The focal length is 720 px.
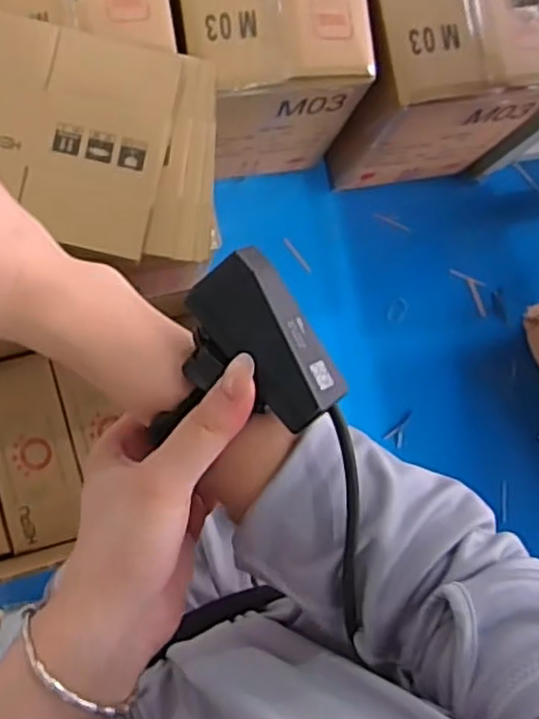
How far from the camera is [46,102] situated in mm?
948

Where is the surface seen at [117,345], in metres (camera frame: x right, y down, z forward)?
(-0.062, -0.006, 0.290)

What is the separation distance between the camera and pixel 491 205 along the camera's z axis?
5.177ft

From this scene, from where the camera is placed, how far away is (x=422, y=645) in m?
0.286

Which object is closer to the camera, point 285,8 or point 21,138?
point 21,138

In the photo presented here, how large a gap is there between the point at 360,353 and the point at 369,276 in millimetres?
164

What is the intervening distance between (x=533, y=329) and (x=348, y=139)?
58.2 cm

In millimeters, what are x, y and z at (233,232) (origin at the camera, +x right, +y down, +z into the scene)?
(-74, -249, 1438)

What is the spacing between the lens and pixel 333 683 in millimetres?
296

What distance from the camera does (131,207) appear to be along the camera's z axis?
96.2cm

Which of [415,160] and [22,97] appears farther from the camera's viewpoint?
[415,160]

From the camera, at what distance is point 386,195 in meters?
1.577

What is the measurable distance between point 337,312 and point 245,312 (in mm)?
1227

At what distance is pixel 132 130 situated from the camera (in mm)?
957

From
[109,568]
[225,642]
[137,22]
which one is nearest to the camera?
[109,568]

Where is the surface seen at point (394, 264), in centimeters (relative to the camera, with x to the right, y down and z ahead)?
(25.9, -19.8, 156.1)

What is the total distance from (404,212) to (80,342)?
4.531 ft

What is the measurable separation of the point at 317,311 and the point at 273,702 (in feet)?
3.957

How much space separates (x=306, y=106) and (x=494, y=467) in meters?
0.849

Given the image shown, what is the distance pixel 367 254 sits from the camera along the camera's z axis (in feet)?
5.058

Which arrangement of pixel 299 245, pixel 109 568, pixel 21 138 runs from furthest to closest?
pixel 299 245, pixel 21 138, pixel 109 568

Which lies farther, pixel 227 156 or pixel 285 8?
pixel 227 156

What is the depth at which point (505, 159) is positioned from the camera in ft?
4.967
